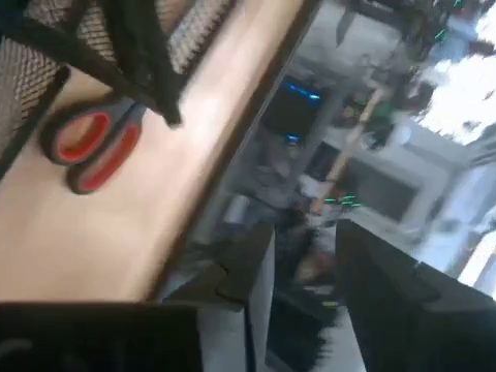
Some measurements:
The gripper tips — how far from the scissors? Report lengths in centimetres. I'd put it at 19.0 centimetres.
